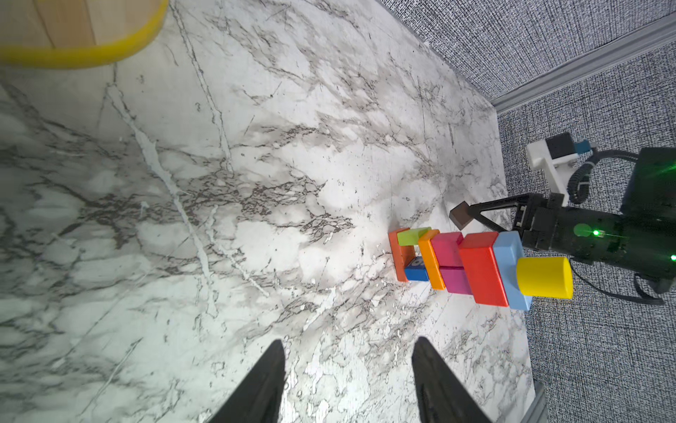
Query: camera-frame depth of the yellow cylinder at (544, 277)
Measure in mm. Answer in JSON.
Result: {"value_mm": 184}
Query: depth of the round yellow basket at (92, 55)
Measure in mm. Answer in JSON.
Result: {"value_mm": 141}
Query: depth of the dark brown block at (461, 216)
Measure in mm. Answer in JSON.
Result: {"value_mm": 357}
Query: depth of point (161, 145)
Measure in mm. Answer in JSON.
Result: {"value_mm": 164}
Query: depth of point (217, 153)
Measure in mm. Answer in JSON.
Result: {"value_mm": 186}
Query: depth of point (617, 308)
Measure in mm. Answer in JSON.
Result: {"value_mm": 527}
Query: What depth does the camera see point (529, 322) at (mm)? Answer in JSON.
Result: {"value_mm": 647}
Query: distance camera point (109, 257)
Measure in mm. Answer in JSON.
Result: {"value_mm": 141}
